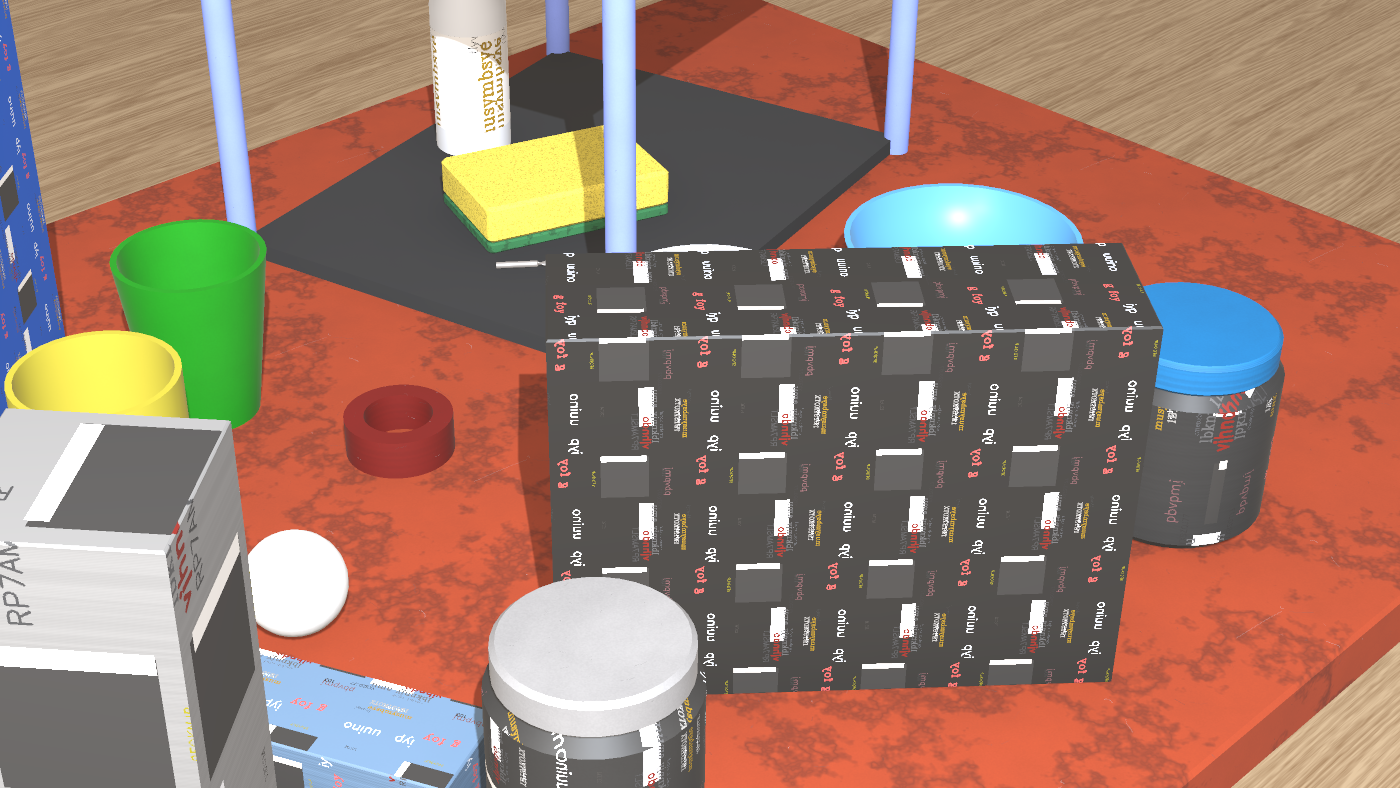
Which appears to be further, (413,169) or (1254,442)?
(413,169)

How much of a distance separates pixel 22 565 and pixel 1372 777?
66.62 inches

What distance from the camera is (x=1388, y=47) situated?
11.582 feet

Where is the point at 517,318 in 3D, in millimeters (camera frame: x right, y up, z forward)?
(-92, 38, 1085)

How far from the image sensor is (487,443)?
3.296ft

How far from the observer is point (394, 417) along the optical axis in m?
1.010

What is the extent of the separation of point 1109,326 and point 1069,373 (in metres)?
0.023

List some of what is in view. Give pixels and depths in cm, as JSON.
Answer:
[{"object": "jar", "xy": [594, 690], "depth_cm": 68.8}]

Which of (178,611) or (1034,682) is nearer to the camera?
(178,611)

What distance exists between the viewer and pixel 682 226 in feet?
3.841

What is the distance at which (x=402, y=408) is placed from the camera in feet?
3.307

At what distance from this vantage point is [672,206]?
1191 mm

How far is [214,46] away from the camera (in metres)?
1.086

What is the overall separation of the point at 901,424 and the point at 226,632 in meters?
0.262

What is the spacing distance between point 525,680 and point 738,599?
15.5 cm

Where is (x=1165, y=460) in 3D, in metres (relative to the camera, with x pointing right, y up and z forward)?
(0.198, -0.028, 0.912)

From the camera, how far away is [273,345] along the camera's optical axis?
1.077m

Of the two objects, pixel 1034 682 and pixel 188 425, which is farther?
pixel 1034 682
